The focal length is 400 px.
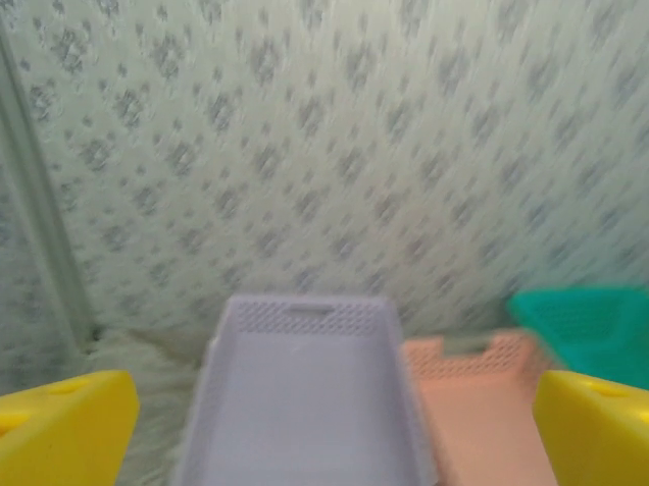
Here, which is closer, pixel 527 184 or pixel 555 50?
pixel 555 50

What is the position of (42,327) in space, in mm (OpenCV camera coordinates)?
(-421, 126, 595)

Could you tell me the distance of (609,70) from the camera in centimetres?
50.1

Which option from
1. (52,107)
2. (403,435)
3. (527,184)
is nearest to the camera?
(403,435)

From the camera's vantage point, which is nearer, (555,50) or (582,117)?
(555,50)

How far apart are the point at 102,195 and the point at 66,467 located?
57.8 cm

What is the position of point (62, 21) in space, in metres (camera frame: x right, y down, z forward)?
(-0.303, -0.257, 0.462)

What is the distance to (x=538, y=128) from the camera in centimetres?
53.6

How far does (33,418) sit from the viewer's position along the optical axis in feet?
0.229

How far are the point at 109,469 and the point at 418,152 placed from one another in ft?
1.725

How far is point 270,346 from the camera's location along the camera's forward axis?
2.117 feet

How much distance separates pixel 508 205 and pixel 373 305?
0.833 ft

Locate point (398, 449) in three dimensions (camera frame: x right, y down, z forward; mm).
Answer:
(92, 257, 492)

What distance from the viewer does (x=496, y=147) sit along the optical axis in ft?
1.799

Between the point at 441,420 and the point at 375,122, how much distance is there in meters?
0.411

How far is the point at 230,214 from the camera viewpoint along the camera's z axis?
0.592 meters

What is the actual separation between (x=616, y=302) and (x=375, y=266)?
0.418 metres

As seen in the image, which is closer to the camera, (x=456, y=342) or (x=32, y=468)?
(x=32, y=468)

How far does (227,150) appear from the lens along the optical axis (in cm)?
54.3

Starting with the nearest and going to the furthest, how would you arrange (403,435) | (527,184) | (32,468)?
(32,468)
(403,435)
(527,184)

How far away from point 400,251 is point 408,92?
0.783 feet

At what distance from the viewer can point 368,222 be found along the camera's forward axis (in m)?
0.603

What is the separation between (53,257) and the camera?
595mm
